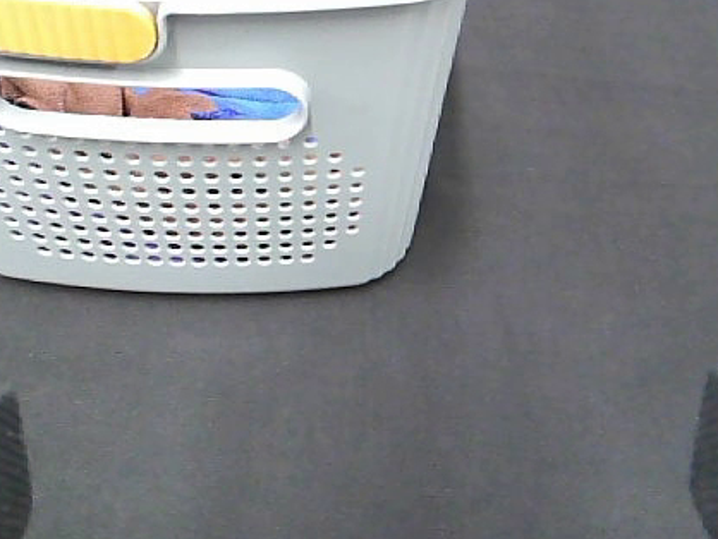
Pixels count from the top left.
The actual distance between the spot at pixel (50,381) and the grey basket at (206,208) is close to 11.3 cm.
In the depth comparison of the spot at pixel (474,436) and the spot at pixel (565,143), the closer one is the spot at pixel (474,436).
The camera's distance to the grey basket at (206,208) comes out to 36.0 cm.
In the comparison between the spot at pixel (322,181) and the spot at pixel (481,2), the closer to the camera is the spot at pixel (322,181).
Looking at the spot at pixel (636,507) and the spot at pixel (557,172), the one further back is the spot at pixel (557,172).
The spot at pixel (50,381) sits 39.3 cm from the camera.
